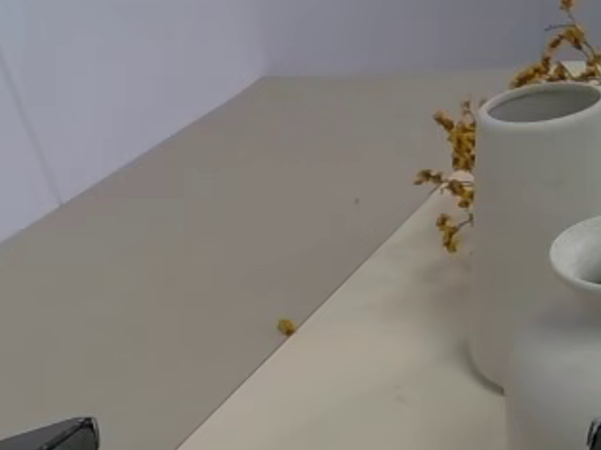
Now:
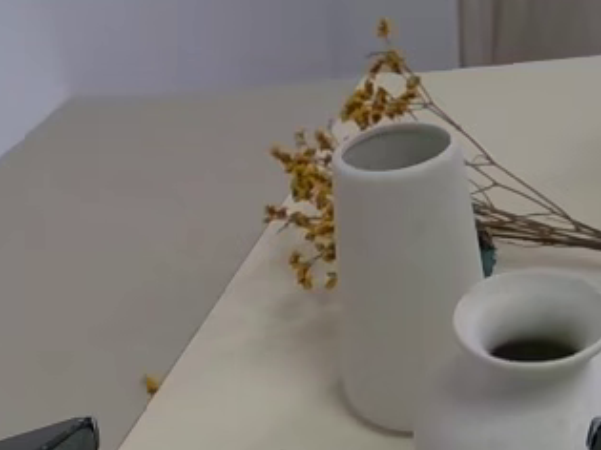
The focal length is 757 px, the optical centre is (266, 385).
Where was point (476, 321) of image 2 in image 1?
[575, 253]
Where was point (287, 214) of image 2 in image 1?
[442, 179]
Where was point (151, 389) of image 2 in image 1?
[288, 331]
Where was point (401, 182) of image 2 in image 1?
[541, 133]
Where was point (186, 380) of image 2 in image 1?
[321, 327]
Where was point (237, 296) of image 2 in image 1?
[385, 258]
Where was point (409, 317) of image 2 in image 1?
[537, 274]
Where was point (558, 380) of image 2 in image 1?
out of view
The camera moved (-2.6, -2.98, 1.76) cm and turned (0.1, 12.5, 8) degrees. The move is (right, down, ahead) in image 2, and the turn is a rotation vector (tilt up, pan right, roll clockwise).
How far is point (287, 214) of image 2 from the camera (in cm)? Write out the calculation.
Match in image 1: (442, 179)
Lens distortion: small
With the camera's turn undone = (442, 179) rotated by (-0.1, -12.5, -8) degrees = (245, 174)
Parallax in x = 245 - 287 = -42 px
Pixels from centre = 245 - 266 = -21 px
Depth = (focal length · move right - pixels from centre · move ahead) / parallax = (757 · (-2.6) - (-21) · 1.76) / (-42) = (-1968.2 - (-36.96)) / (-42) = -1931.24 / (-42) = 46.0 cm
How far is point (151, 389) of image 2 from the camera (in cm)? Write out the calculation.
Match in image 1: (288, 331)
Lens distortion: small
With the camera's turn undone = (288, 331) rotated by (-0.1, -12.5, -8) degrees = (114, 340)
Parallax in y = 340 - 389 = -49 px
Pixels from centre = 340 - 385 = -45 px
Depth = (focal length · move down - pixels from centre · move ahead) / parallax = (757 · (-2.98) - (-45) · 1.76) / (-49) = (-2255.86 - (-79.2)) / (-49) = -2176.66 / (-49) = 44.4 cm
